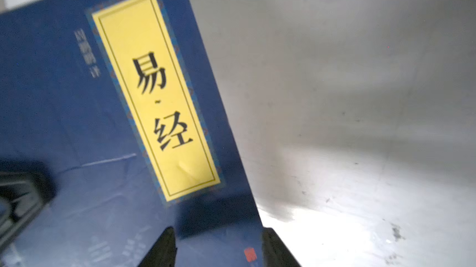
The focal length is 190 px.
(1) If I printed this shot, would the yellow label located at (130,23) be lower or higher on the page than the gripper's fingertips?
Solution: higher
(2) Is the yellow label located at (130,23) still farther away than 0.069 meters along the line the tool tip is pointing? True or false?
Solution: false
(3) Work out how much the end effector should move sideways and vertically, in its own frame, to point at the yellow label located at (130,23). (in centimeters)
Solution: 4 centimeters to the left / 9 centimeters up
